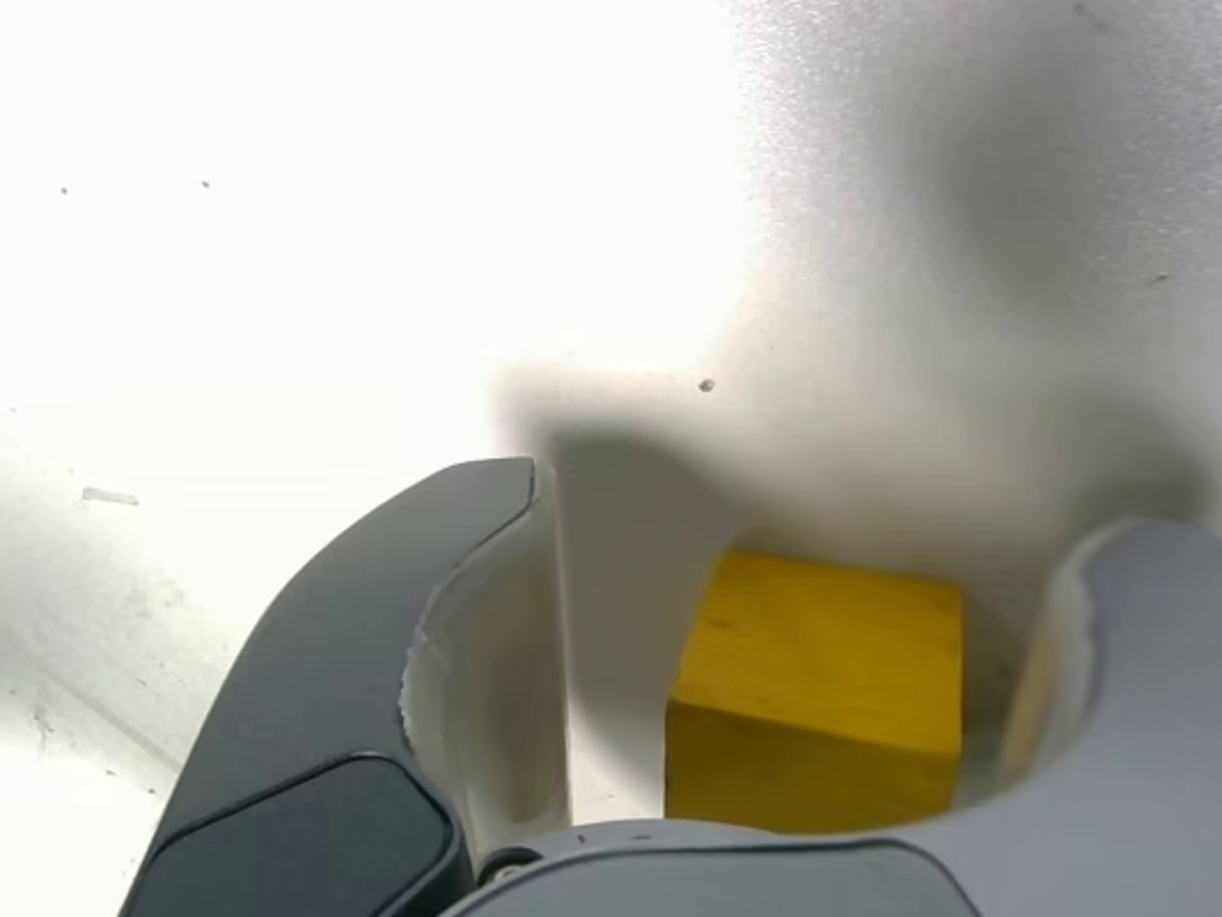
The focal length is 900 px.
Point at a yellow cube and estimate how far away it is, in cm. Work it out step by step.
Position in the image: (817, 698)
Endpoints: (679, 680), (958, 719)
Span in pixels = √((958 - 679)² + (719 - 680)²) = 282 px
True span ≈ 3.9 cm
Distance from the camera = focal length × true span / span in pixels = 900 × 3.9 / 282 = 12.4 cm
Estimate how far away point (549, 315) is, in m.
0.146
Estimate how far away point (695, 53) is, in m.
0.117
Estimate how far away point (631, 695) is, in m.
0.189
